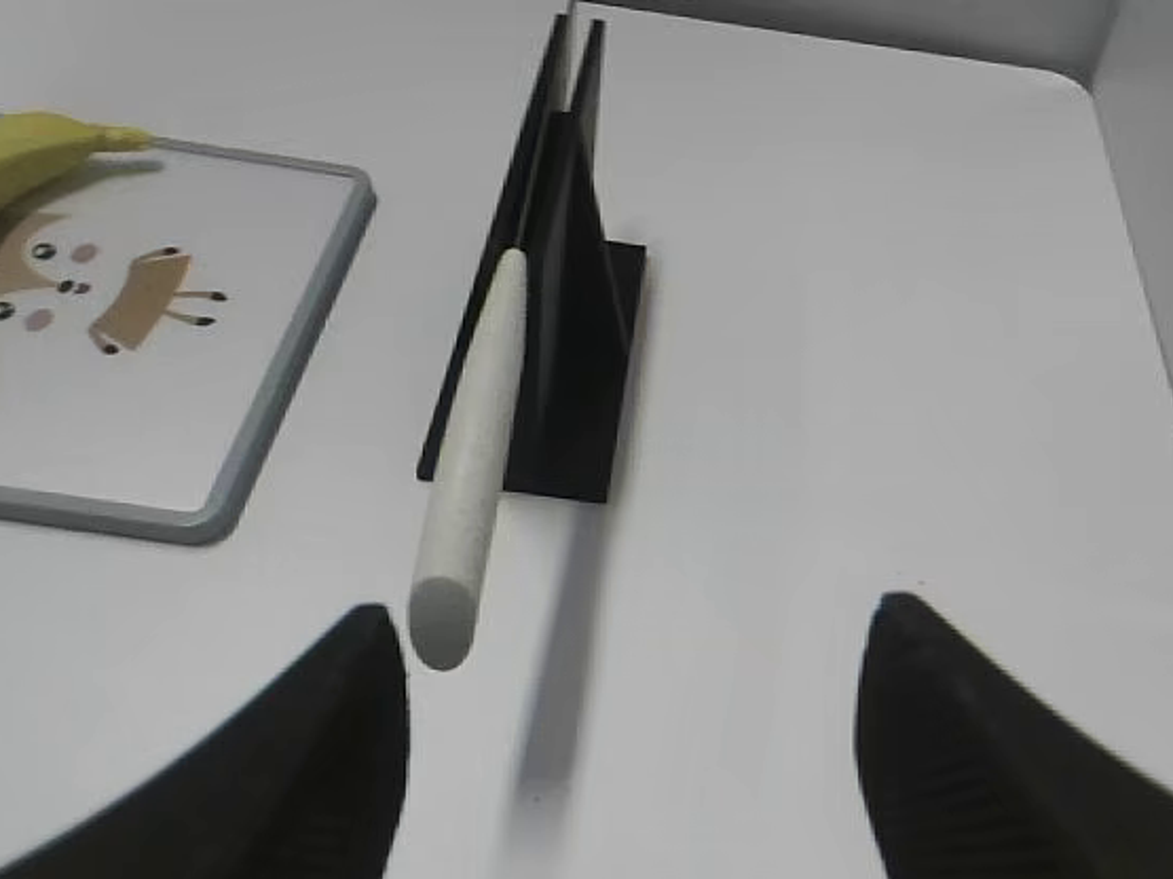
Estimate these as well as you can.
1. How wide does the handle located at column 476, row 478 measure?
1.9 cm
